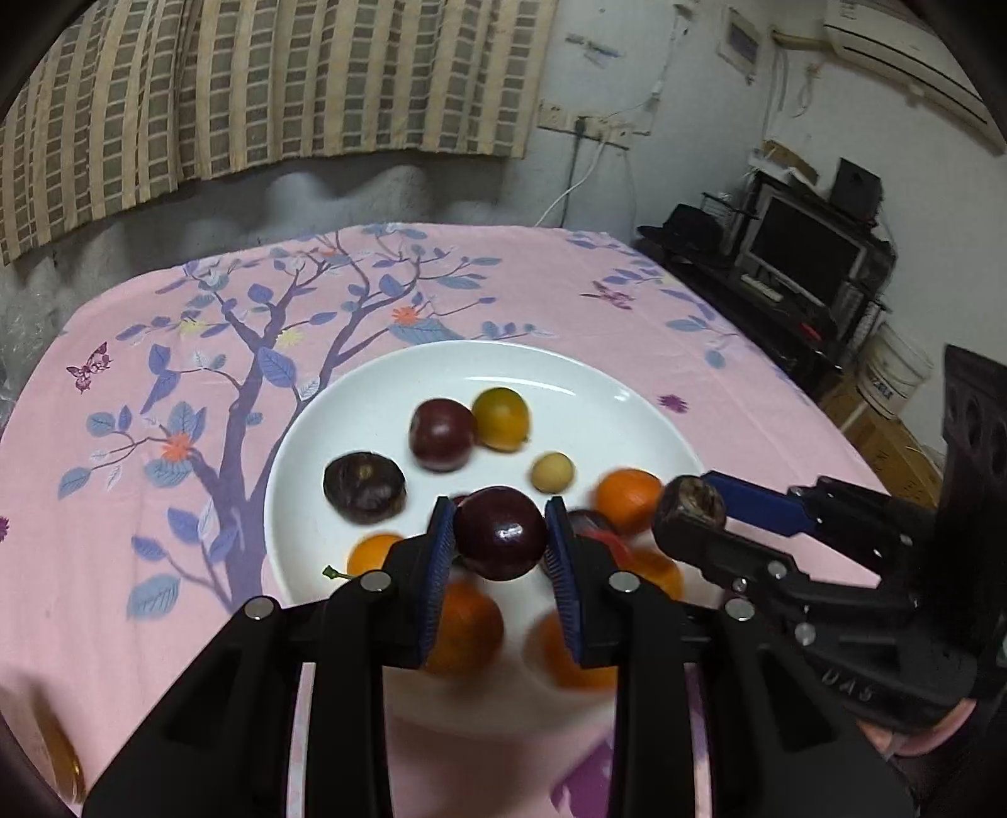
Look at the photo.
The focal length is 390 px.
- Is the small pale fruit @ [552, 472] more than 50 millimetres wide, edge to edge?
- nope
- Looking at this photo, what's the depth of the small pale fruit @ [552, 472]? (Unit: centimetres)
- 22.2 centimetres
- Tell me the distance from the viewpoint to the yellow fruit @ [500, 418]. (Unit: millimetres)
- 234 millimetres
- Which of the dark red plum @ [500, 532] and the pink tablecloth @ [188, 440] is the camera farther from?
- the pink tablecloth
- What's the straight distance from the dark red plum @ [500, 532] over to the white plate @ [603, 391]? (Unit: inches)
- 7.8 inches
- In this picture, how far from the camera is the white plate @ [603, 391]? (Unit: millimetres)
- 282 millimetres
